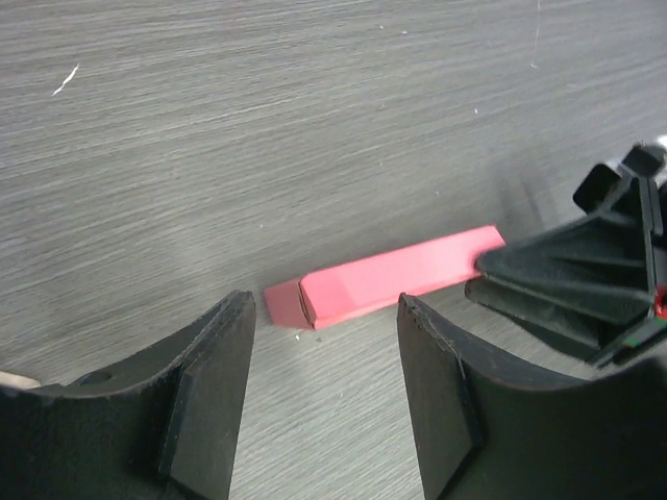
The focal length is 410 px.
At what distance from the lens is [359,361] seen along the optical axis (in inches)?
11.24

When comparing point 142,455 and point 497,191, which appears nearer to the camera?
point 142,455

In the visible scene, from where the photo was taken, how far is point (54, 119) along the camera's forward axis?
0.241 metres

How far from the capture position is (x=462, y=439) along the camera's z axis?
77 millimetres

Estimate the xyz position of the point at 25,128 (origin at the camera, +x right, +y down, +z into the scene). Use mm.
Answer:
(-179, -72, 235)

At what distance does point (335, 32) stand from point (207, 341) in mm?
297

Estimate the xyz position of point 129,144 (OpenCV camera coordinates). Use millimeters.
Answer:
(-128, -68, 254)

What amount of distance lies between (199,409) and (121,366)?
1.8cm

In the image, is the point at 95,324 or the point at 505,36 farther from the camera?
the point at 505,36

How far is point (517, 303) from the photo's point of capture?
23.2 cm

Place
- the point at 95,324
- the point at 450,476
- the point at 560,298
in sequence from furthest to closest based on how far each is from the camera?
1. the point at 95,324
2. the point at 560,298
3. the point at 450,476

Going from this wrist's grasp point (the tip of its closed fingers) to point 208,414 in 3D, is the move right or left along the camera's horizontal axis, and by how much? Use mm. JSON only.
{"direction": "left", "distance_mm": 25}

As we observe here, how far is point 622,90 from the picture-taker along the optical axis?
0.438 metres

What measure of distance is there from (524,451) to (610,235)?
0.221 metres

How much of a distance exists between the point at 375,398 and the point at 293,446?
2.53 inches

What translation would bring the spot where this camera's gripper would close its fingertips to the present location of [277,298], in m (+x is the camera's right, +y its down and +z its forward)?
(-0.030, 0.009, 0.094)

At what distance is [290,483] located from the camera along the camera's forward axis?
0.257 m

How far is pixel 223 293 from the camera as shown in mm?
260

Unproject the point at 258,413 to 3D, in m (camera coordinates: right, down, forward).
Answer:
(-0.048, 0.101, 0.257)

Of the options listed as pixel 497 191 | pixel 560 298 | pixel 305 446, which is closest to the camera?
pixel 560 298

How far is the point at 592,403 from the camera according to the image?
0.043m

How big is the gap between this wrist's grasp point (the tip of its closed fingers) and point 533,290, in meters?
0.129

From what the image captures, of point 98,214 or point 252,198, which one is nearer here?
point 98,214

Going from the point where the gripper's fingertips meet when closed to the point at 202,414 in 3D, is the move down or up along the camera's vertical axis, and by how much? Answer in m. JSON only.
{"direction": "down", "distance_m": 0.017}

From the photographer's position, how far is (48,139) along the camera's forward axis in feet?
0.782

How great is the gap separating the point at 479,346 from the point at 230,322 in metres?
0.065

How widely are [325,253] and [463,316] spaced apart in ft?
0.403
